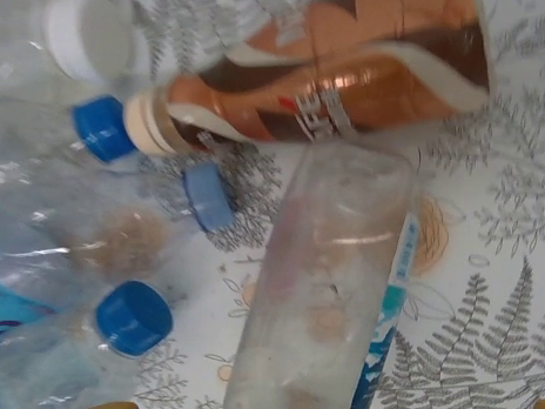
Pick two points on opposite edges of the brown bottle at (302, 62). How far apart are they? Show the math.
Actual size ≈ 4.8 cm
Opposite edges: (293, 13), (318, 138)
Apparent size = √((318 − 293)² + (138 − 13)²) = 127 px
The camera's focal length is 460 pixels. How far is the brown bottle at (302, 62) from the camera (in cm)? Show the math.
Distance = focal length × actual size ÷ apparent size = 460 × 4.8 ÷ 127 = 17.4 cm
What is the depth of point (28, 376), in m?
0.20
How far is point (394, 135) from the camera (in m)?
0.22
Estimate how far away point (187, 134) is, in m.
0.21
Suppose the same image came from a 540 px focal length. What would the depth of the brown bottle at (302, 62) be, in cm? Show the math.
Distance = focal length × actual size ÷ apparent size = 540 × 4.8 ÷ 127 = 20.4 cm
